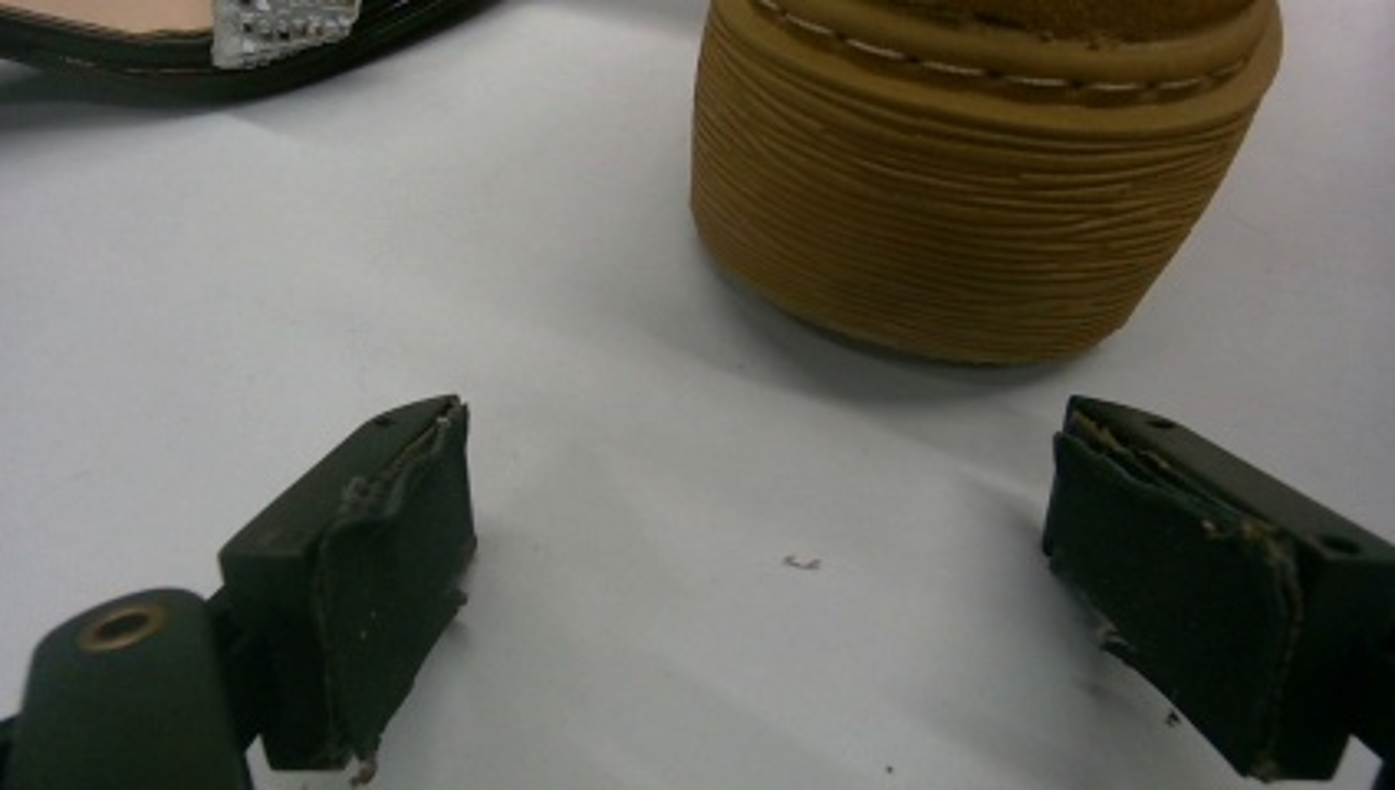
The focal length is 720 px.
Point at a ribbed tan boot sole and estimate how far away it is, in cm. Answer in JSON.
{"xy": [955, 176], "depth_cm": 8.9}
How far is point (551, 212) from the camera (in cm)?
14.7
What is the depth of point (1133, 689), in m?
0.089
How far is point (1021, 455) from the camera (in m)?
0.110
